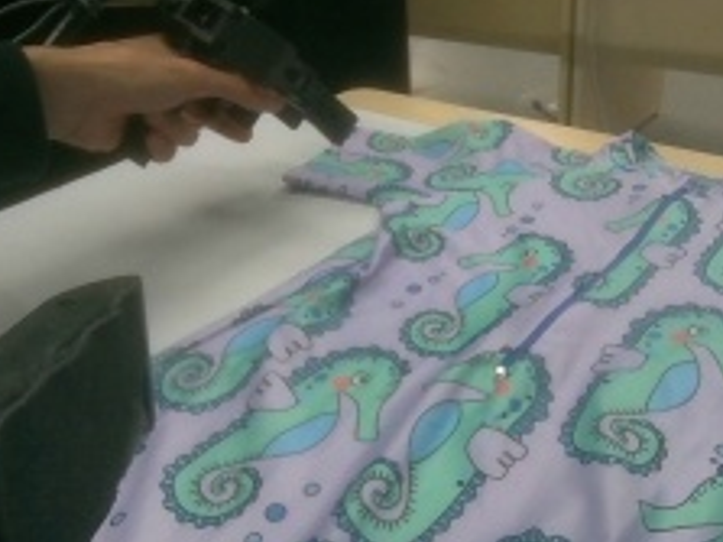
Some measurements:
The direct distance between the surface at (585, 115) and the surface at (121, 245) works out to 1.683 meters.
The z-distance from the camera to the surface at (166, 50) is 0.430 meters.
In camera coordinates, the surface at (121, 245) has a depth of 0.470 meters.
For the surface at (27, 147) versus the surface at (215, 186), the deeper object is the surface at (215, 186).
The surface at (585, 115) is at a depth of 1.908 meters.
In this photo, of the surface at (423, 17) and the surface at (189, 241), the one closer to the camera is the surface at (189, 241).
